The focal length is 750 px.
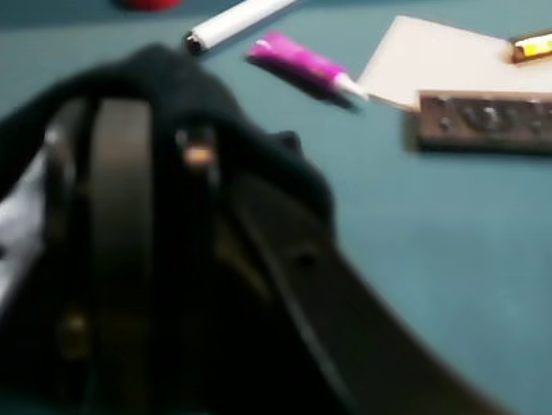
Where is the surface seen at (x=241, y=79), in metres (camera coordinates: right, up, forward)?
(-0.022, 0.077, 0.451)

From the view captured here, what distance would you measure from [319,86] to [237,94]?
48 mm

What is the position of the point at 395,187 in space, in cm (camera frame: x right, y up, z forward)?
(6.0, 1.1, 40.8)

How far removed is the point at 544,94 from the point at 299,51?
0.135 metres

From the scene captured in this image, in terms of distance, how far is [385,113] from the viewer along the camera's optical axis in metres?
0.435

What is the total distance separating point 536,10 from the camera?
0.479 metres

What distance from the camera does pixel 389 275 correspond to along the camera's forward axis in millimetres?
379

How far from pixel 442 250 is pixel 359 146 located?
0.074 meters

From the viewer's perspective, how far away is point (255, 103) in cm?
44.1

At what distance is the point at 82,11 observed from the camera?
50.1 cm

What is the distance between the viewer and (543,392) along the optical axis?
34.7 centimetres

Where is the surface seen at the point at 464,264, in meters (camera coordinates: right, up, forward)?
(0.088, -0.026, 0.383)

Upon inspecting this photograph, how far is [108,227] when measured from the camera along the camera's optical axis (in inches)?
3.66

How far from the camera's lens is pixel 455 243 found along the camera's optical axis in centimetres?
38.9

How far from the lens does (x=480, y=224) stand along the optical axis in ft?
1.295
